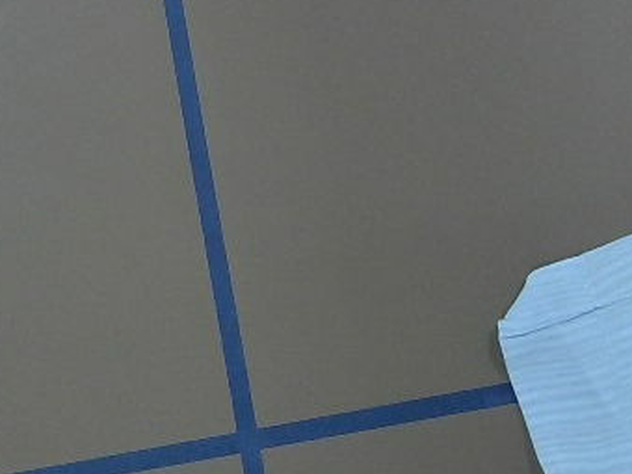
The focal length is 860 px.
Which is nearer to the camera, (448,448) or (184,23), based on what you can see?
(448,448)

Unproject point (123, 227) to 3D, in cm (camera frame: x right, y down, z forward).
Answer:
(-10.0, -0.5, 44.7)

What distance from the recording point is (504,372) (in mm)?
424

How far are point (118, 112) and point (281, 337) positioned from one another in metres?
0.147

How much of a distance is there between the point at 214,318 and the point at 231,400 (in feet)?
0.135

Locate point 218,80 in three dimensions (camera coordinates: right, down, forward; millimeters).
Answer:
(-52, -83, 453)

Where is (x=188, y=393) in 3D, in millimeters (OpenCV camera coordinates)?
(-64, 78, 435)

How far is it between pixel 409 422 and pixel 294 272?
9.2 cm

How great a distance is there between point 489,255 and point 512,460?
0.319ft

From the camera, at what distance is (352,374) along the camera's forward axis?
42.9cm

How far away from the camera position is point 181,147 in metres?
0.449

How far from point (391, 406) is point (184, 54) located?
210 millimetres

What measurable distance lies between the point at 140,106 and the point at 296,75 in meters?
0.085

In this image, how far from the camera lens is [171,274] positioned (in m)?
0.442

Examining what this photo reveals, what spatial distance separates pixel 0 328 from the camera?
0.446m

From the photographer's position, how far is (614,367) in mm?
418

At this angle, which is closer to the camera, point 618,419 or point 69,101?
point 618,419

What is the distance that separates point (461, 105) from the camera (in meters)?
0.440

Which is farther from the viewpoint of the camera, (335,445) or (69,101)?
(69,101)

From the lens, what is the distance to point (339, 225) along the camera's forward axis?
438 millimetres

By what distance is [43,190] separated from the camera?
45.3 centimetres
